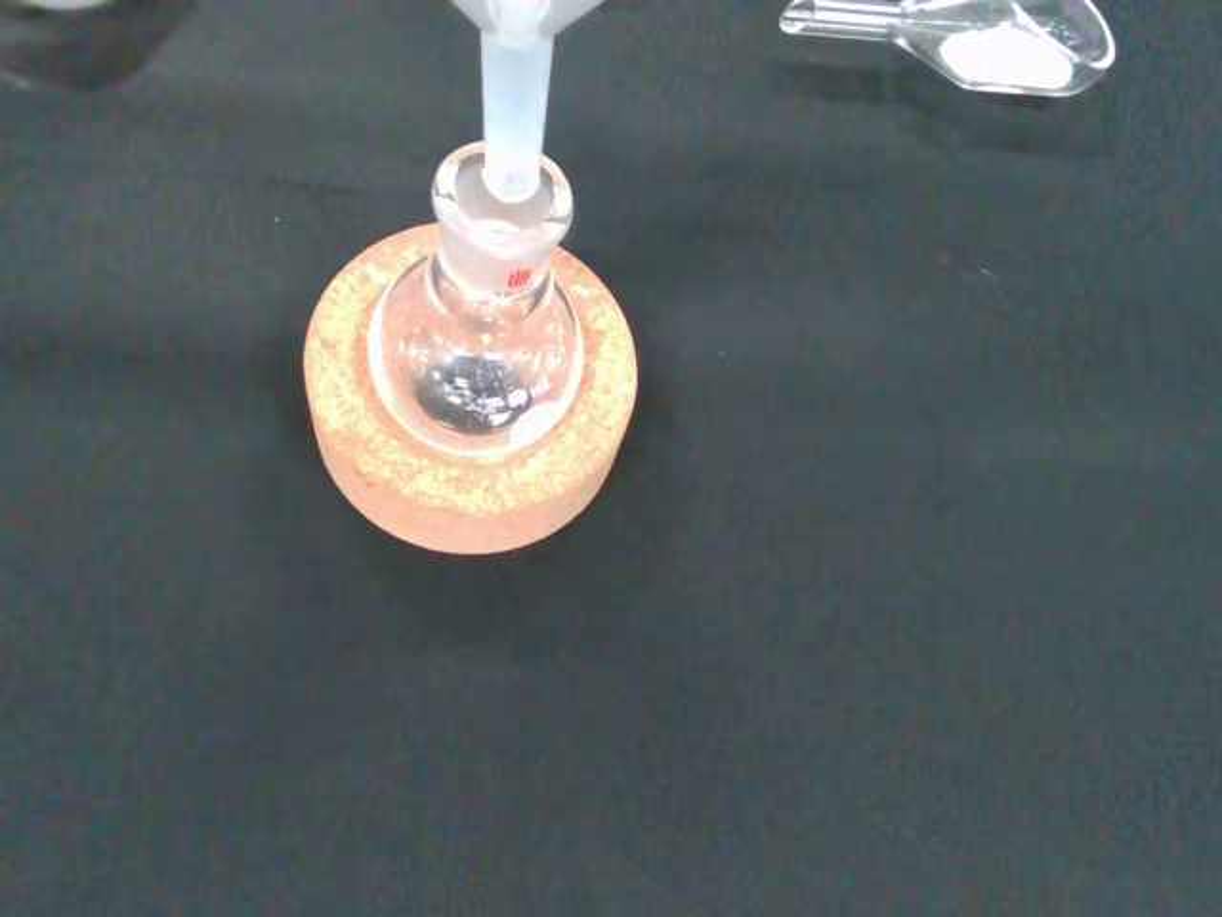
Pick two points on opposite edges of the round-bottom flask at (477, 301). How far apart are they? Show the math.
Physical size ≈ 4.3 cm
Opposite edges: (393, 281), (579, 325)
Size in the image = sqrt((579 - 393)^2 + (325 - 281)^2) = 191 px
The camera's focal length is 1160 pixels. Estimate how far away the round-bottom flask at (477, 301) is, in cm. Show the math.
Depth = focal length * physical size / size in the image = 1160 * 4.3 / 191 = 26.1 cm
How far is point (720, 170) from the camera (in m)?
0.34
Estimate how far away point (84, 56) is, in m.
0.32
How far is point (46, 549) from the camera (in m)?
0.27
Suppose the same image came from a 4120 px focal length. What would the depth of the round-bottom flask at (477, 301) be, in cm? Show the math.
Depth = focal length * physical size / size in the image = 4120 * 4.3 / 191 = 92.8 cm
